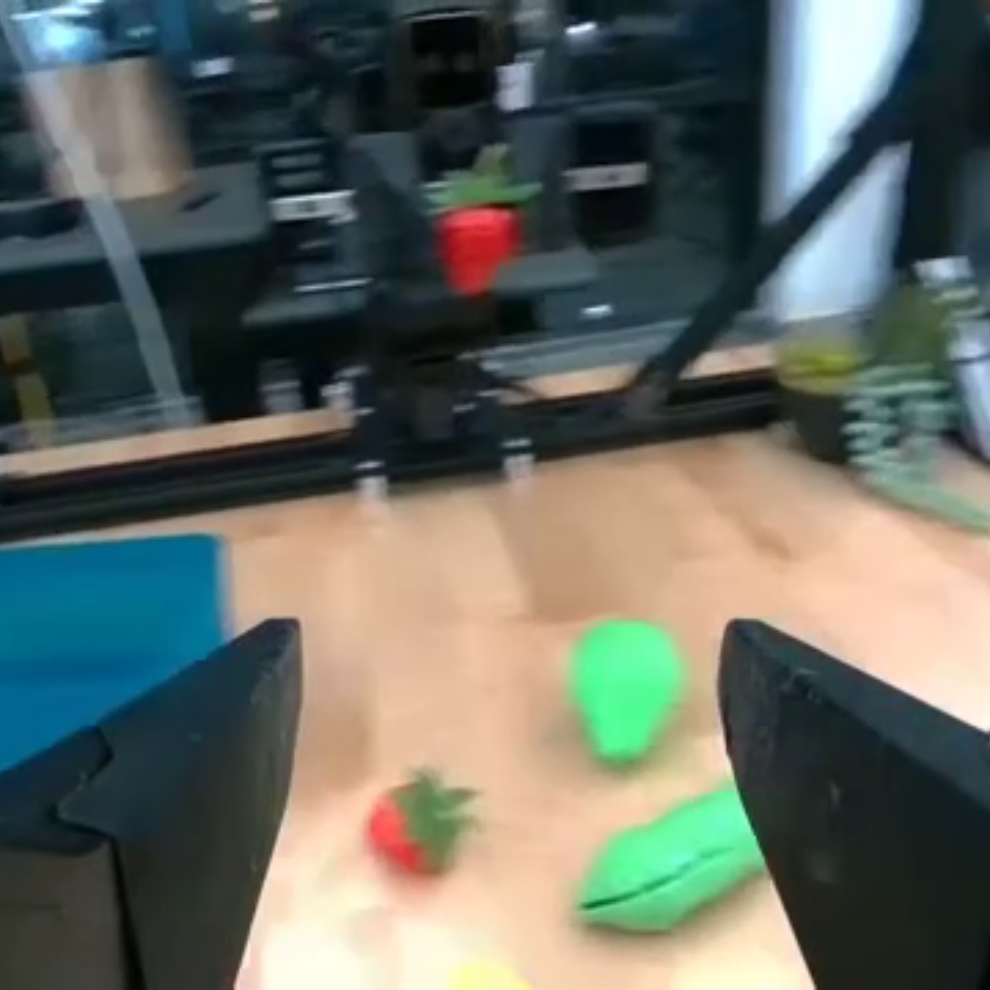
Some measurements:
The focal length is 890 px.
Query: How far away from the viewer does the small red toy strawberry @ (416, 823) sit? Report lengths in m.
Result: 0.334 m.
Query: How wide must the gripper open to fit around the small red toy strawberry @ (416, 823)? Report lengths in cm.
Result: 3.4 cm.
